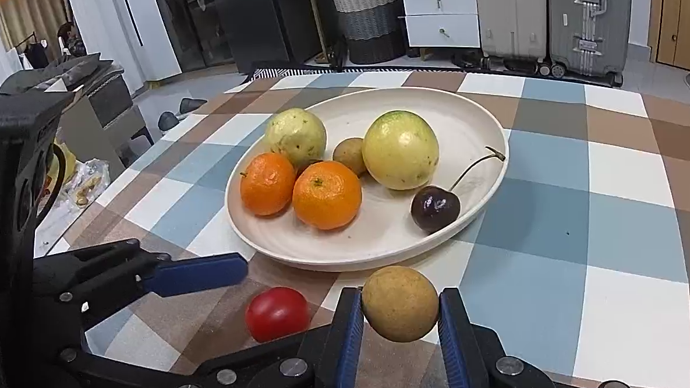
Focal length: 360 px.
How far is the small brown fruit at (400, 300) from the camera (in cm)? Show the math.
Physical size: about 2.6 cm
Edges: (400, 266), (400, 342)
Apparent size = 342 - 266 = 76 px
Depth = focal length * physical size / apparent size = 360 * 2.6 / 76 = 12.3 cm
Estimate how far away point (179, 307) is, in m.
0.222
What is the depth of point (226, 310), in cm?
21.5
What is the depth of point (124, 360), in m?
0.190
